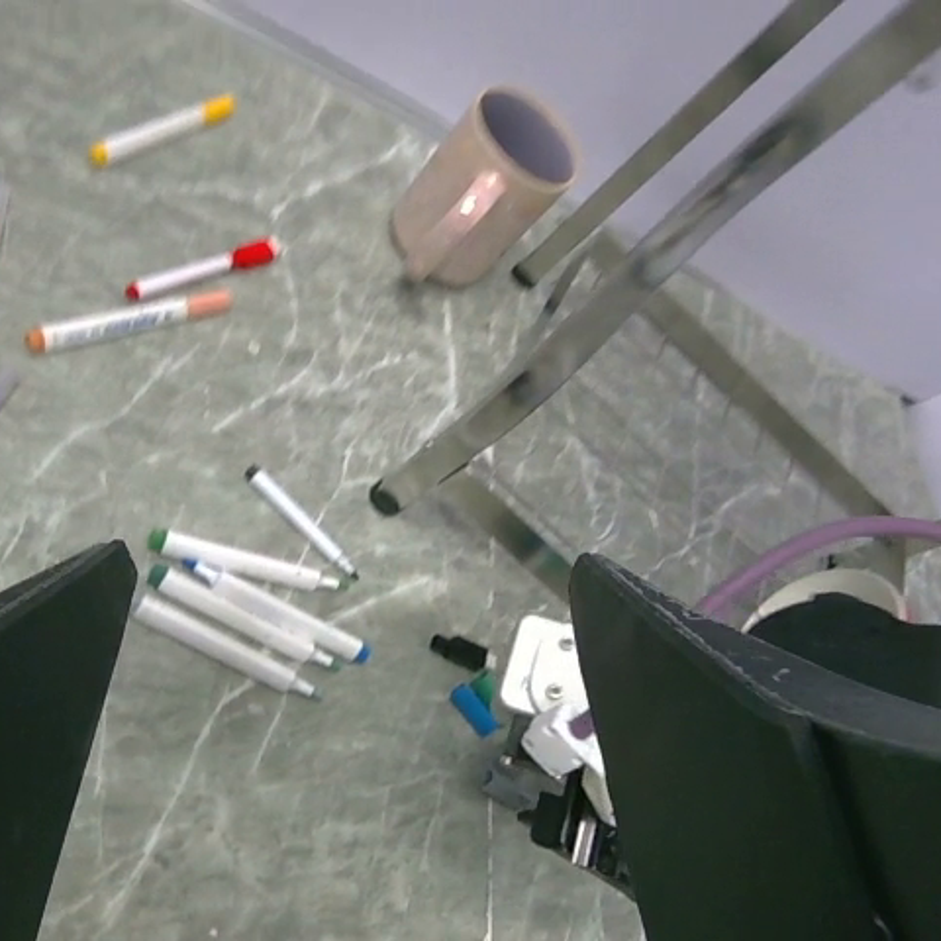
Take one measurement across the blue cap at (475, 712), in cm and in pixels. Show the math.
True size ~ 3.4 cm
Opposite edges: (455, 687), (492, 733)
Size in pixels = sqrt((492 - 455)**2 + (733 - 687)**2) = 59 px
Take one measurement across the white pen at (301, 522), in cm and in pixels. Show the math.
True size ~ 8.8 cm
Opposite edges: (248, 469), (357, 578)
Size in pixels = sqrt((357 - 248)**2 + (578 - 469)**2) = 154 px
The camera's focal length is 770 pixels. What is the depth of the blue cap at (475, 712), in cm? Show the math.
Depth = focal length * true size / size in pixels = 770 * 3.4 / 59 = 44.4 cm
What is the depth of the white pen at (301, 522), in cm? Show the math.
Depth = focal length * true size / size in pixels = 770 * 8.8 / 154 = 44.0 cm
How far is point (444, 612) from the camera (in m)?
0.466
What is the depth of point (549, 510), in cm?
54.3
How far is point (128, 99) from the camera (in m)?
0.505
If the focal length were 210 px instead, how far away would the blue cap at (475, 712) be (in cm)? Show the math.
Depth = focal length * true size / size in pixels = 210 * 3.4 / 59 = 12.1 cm
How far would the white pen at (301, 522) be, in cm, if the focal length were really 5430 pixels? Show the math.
Depth = focal length * true size / size in pixels = 5430 * 8.8 / 154 = 310.3 cm
